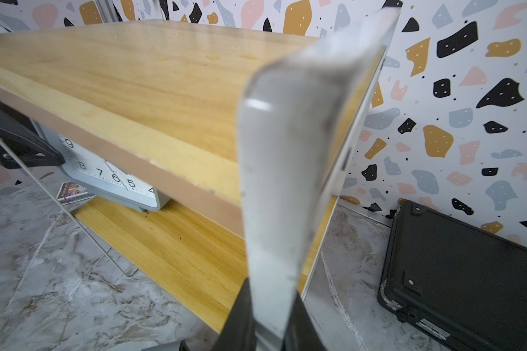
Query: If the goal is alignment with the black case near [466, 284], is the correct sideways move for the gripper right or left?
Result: Right.
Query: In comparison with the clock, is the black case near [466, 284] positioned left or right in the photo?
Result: Right.
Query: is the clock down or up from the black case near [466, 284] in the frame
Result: Up.
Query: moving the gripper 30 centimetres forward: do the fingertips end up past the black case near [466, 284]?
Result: Yes.
